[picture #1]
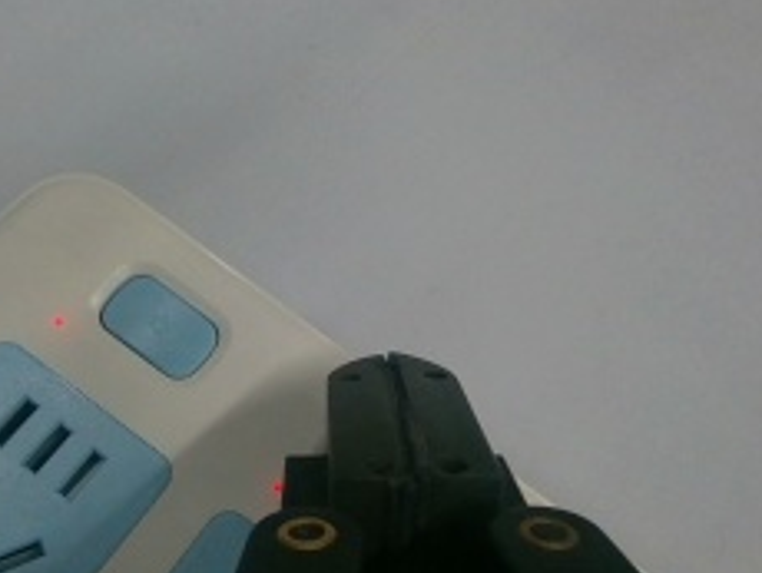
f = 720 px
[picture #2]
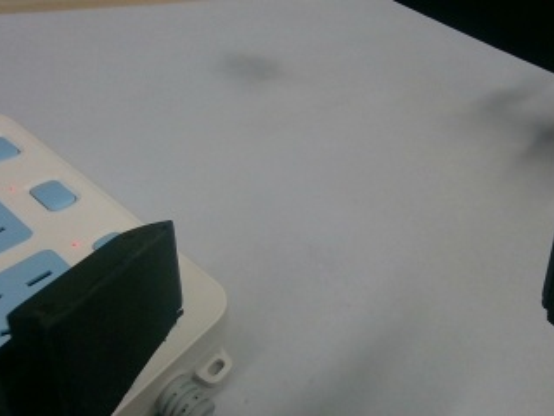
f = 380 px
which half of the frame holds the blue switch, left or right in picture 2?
left

